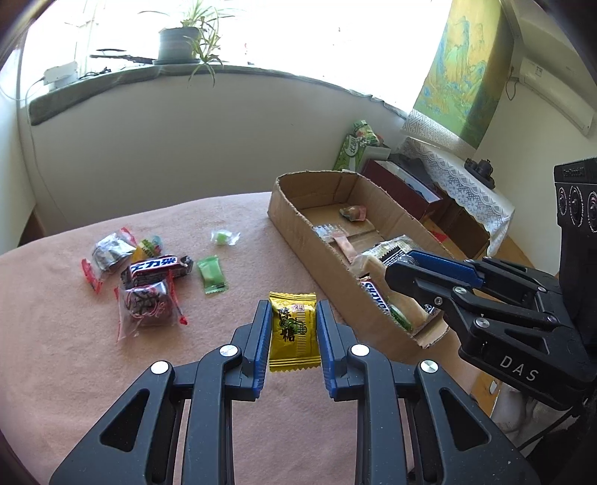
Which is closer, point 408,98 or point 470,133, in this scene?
point 408,98

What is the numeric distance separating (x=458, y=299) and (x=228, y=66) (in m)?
0.699

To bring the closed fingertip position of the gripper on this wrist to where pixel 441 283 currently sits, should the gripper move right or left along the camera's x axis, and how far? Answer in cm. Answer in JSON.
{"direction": "right", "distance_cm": 8.2}

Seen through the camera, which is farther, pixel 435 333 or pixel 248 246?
pixel 248 246

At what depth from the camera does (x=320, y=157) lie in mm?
892

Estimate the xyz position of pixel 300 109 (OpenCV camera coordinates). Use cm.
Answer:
(2.2, -47.4, 68.7)

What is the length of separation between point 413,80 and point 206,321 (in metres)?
1.274

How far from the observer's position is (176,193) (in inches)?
26.43

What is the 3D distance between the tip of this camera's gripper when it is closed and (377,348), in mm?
118

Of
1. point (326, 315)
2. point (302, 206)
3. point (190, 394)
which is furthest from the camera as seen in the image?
point (302, 206)

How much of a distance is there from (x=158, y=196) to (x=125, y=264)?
20.90 inches

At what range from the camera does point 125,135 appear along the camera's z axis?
44.6cm

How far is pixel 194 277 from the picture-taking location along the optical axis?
0.746 ft

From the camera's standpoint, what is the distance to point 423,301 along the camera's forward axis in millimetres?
112

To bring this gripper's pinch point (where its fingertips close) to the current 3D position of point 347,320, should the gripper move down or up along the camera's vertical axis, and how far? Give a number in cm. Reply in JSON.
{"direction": "down", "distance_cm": 3.9}

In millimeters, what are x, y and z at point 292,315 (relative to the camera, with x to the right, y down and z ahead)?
(-1, 35, 117)

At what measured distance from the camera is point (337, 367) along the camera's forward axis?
74mm

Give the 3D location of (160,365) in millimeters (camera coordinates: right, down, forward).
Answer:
(-49, 43, 65)

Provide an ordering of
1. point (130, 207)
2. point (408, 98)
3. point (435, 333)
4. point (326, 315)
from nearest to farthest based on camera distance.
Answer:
point (326, 315), point (435, 333), point (130, 207), point (408, 98)

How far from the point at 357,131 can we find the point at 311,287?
2.657 feet

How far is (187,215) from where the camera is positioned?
0.287m

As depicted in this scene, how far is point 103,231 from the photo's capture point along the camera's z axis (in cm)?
22.9

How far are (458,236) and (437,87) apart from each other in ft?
2.907

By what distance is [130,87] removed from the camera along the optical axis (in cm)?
35.9

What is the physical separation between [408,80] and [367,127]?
0.421 metres

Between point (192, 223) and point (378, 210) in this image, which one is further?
point (378, 210)

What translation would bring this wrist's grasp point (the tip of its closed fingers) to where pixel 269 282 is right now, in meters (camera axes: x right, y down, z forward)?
(-0.027, 0.002, 0.116)
